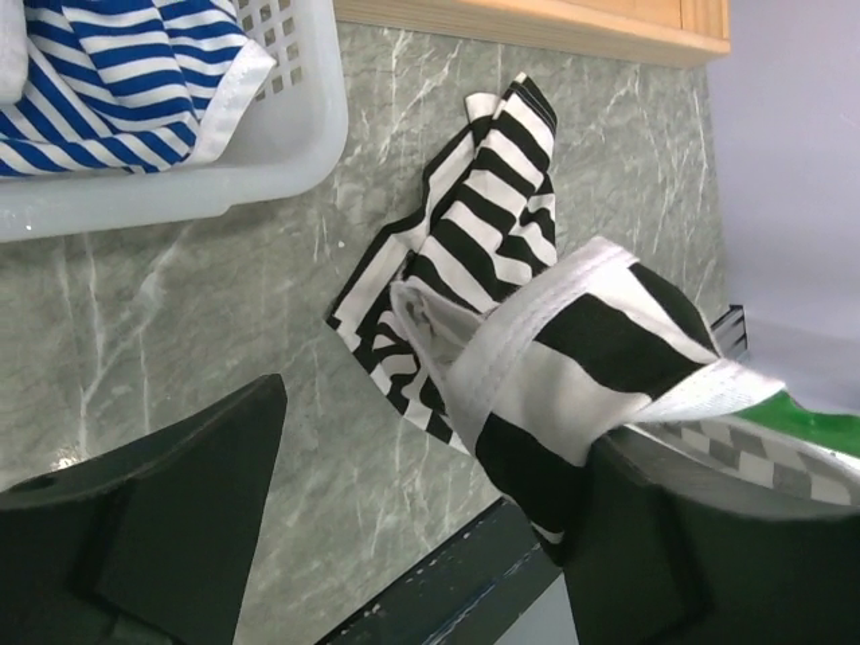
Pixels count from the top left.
Prompt: The gripper should back off from the striped cloth @ (x=144, y=86); which way should it move sideways?
Options: left | right
Response: right

Prompt: Which side of the image would the basket @ (x=288, y=141) move toward on its way to the striped cloth @ (x=144, y=86), the left or the right?
Options: right | left
Response: left

Prompt: Does a forward move of 30 cm take the gripper's fingertips past the basket @ (x=288, y=141)?
Options: No | Yes
Response: Yes

